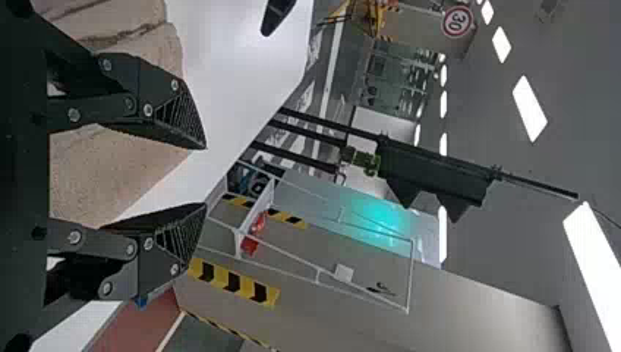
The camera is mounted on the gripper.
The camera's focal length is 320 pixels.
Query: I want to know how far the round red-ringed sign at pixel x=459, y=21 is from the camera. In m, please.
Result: 6.005
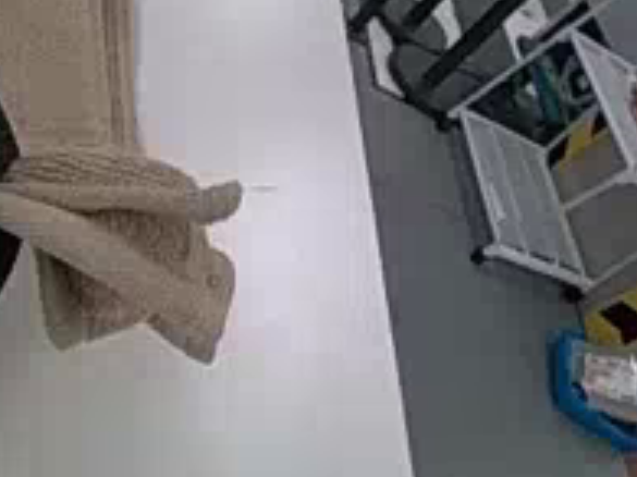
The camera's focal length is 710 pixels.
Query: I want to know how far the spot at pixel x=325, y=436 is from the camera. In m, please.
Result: 0.365
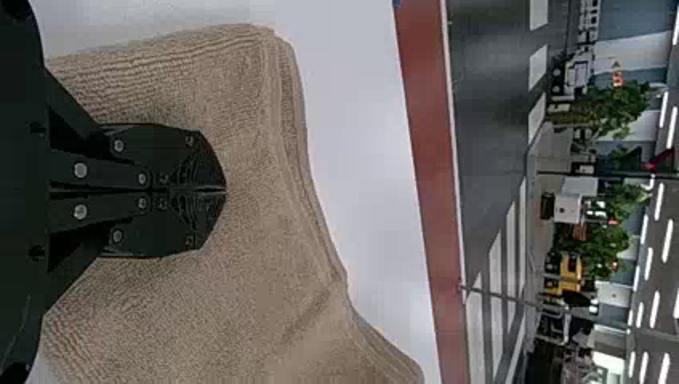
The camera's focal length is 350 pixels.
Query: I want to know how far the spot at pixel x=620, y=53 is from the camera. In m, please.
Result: 11.493
